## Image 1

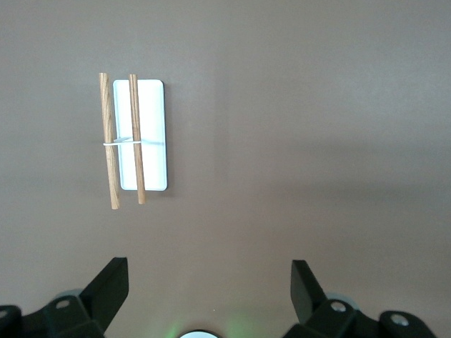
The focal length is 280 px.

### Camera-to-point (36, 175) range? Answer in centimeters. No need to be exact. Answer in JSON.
{"answer_cm": 65}

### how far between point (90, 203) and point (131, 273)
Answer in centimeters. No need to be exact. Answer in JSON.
{"answer_cm": 20}

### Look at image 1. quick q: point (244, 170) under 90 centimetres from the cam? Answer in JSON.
{"answer": true}

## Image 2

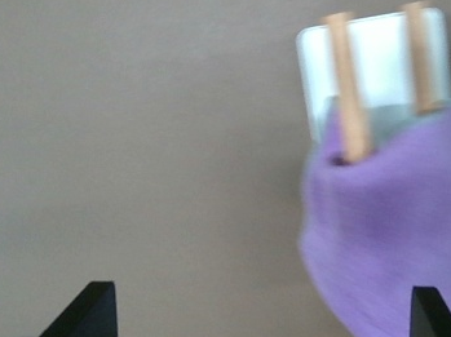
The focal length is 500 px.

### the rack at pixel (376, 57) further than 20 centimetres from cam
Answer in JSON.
{"answer": true}

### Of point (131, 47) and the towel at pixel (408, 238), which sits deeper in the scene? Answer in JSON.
{"answer": "point (131, 47)"}

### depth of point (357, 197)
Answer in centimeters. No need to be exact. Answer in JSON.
{"answer_cm": 26}

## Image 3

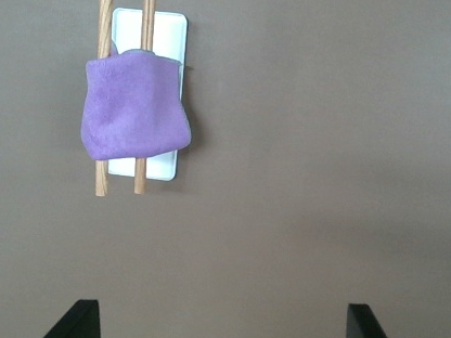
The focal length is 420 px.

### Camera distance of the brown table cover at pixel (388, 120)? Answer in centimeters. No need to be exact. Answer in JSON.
{"answer_cm": 59}

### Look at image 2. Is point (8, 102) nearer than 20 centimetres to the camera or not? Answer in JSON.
{"answer": false}

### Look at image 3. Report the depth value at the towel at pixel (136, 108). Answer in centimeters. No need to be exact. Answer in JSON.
{"answer_cm": 51}

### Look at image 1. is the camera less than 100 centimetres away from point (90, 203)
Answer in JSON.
{"answer": true}

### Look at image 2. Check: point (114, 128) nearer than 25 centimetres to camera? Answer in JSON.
{"answer": false}

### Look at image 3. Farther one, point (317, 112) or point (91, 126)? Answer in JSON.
{"answer": "point (317, 112)"}

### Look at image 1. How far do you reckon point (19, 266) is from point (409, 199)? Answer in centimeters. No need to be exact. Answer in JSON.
{"answer_cm": 95}

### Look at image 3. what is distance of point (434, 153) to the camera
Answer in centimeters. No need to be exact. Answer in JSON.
{"answer_cm": 59}

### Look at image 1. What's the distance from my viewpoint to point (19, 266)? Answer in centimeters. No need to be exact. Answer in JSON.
{"answer_cm": 70}

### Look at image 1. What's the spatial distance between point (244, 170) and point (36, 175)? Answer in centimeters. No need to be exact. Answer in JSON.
{"answer_cm": 48}

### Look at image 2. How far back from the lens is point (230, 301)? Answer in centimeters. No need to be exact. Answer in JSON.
{"answer_cm": 46}

